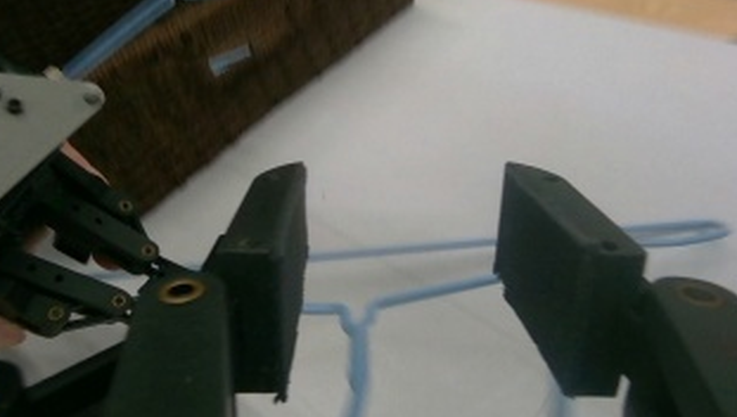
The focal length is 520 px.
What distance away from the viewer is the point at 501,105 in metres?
0.386

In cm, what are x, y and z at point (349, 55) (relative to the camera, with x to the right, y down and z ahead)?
(-1.7, -14.0, 46.3)

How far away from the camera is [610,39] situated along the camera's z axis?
0.411 meters

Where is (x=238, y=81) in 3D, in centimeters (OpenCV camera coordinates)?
(-10.0, -9.8, 38.9)

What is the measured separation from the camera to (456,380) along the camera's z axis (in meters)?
0.267

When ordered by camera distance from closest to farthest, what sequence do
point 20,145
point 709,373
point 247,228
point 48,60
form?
point 709,373
point 247,228
point 20,145
point 48,60

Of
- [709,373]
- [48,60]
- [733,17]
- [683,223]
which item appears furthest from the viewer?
[48,60]

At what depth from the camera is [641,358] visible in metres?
0.071

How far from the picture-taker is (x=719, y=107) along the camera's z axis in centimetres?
34.5

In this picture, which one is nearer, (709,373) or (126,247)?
(709,373)

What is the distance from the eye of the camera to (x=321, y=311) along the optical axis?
30.5 centimetres

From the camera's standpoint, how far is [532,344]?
270 mm

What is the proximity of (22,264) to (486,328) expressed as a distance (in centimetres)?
21.8

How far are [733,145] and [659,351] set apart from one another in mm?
328

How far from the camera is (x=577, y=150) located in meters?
0.345

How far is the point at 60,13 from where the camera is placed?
0.494m

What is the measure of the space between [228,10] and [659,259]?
31.3 centimetres

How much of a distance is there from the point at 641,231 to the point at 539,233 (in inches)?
9.80

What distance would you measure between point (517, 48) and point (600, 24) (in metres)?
0.072

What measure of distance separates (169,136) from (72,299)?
182 millimetres

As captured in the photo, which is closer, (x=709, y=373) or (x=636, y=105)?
(x=709, y=373)

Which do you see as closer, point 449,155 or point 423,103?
point 449,155

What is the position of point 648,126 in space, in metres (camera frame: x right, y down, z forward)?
(0.188, -0.055, 0.347)
